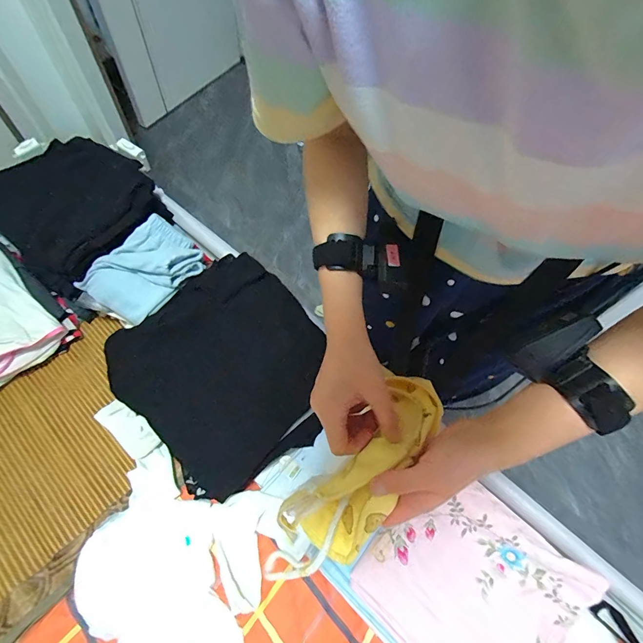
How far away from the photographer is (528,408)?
308 mm

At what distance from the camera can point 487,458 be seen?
0.301 meters

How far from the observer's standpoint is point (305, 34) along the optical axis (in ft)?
0.697

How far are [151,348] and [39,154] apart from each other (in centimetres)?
57.8

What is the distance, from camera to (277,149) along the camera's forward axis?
180.1cm

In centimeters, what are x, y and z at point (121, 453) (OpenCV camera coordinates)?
(-35.6, 23.4, 64.3)

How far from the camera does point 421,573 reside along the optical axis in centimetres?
53.8

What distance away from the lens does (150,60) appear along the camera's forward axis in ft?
5.877

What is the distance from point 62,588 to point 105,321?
18.65 inches

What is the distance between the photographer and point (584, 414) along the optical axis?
285mm

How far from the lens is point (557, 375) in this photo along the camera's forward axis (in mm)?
297

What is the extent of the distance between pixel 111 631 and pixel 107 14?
2.201 meters

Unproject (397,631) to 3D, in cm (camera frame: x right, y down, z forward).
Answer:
(10.6, 43.3, 50.5)

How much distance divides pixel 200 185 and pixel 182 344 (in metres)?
1.268

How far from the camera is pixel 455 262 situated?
0.406 meters

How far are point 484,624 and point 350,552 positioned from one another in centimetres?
35.2

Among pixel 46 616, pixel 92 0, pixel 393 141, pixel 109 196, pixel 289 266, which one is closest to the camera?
pixel 393 141

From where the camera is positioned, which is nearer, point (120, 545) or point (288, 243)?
point (120, 545)

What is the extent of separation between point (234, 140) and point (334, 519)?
6.194 feet

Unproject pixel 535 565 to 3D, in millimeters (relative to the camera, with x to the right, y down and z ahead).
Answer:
(315, 359, 531)

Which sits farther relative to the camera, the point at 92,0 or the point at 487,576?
the point at 92,0

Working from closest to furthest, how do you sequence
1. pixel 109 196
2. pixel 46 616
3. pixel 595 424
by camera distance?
1. pixel 595 424
2. pixel 46 616
3. pixel 109 196

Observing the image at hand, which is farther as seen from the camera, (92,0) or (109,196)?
(92,0)
